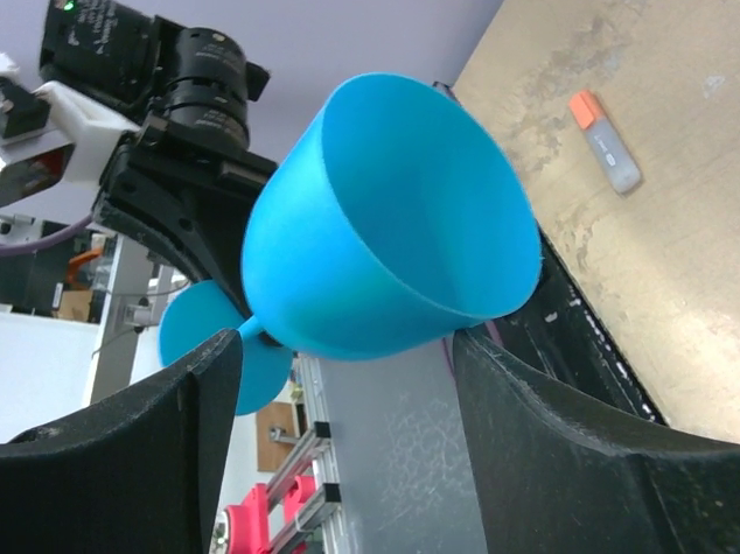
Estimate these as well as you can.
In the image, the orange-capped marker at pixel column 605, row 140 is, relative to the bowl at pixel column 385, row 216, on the right.
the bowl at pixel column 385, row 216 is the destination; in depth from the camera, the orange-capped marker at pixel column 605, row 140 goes closer
